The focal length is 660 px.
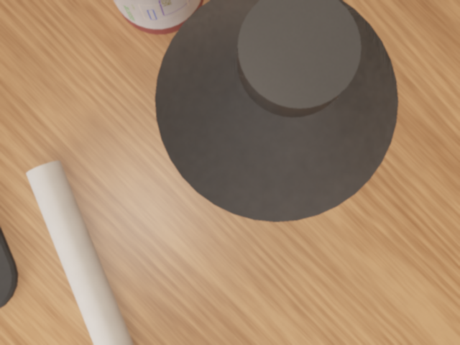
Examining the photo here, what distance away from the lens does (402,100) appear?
473mm

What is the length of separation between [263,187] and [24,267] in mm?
302

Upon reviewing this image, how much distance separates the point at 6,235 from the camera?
468 millimetres

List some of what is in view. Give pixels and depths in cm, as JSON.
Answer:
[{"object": "bottle", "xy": [276, 105], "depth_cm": 16.1}]

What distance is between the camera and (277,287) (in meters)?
0.466

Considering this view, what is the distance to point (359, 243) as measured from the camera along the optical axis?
0.467m

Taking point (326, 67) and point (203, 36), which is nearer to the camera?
point (326, 67)

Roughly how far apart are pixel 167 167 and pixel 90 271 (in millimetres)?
89

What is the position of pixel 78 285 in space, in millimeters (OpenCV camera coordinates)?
(-101, 76, 441)

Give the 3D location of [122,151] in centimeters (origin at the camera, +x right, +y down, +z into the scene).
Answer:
(-7.7, -1.5, 47.1)

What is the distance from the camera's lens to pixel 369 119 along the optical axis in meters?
0.211

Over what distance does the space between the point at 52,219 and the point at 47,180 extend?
0.026 m

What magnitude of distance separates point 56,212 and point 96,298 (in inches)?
2.51

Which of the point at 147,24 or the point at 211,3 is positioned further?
the point at 147,24

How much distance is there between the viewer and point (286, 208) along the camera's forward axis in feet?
0.746

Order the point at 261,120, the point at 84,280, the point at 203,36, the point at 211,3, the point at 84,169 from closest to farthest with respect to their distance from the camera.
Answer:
the point at 261,120
the point at 203,36
the point at 211,3
the point at 84,280
the point at 84,169

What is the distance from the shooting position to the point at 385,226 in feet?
1.535

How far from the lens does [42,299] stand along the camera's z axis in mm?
465
